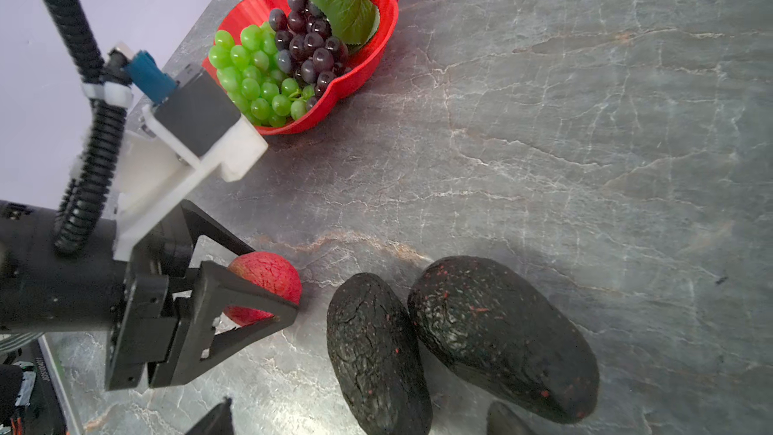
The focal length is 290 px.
With respect to the fingers, the dark bumpy avocado @ x=492, y=328 is located on the right.
The left/right gap between the gripper fingers and the small red apple measures 6cm to the left.
In the gripper frame, the vertical correction needed to align with the green leaf @ x=350, y=24 is 15cm up.
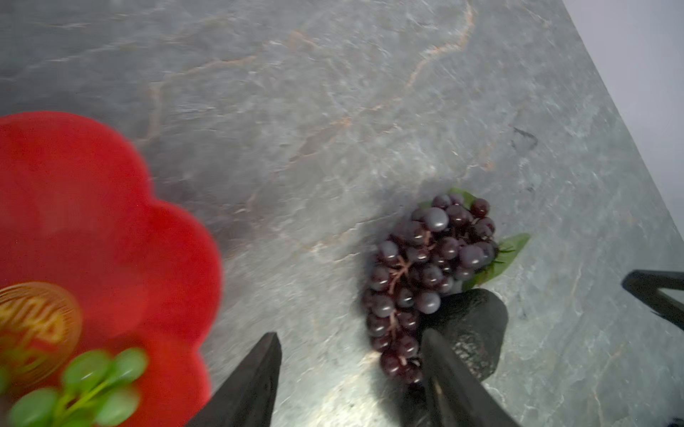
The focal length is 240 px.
With respect to the fingers, the red fruit bowl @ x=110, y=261 is located on the left.
The left/right gap between the gripper fingers and the green leaf @ x=492, y=272 measures 13cm to the right.
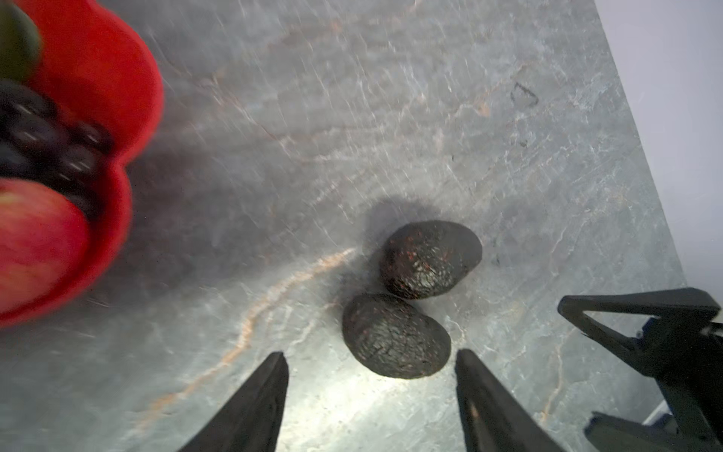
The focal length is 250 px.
With respect to the fingers, the dark bumpy avocado @ x=397, y=341 is located on the right.
The left/right gap between the gripper fingers and the red fruit bowl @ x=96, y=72 measures 16cm to the left.
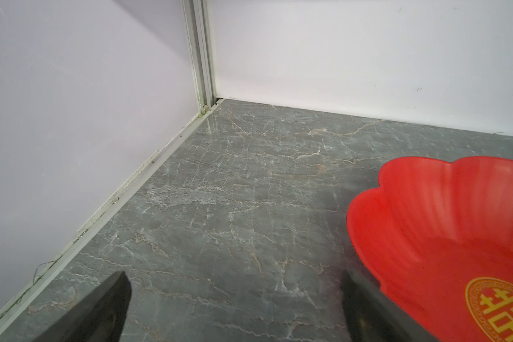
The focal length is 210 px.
With respect to the fingers, the red fruit bowl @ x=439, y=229 is located on the right.
